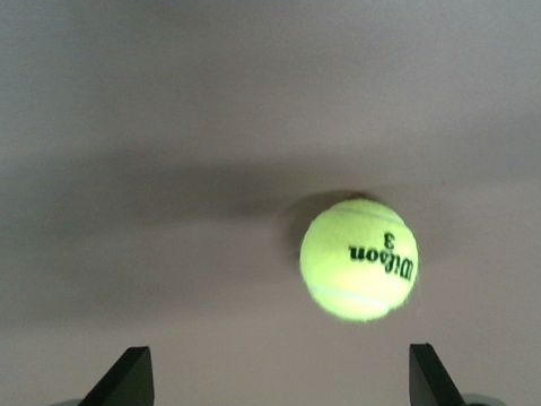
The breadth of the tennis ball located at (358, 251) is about 65 mm.
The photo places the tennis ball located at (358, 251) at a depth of 228 mm.
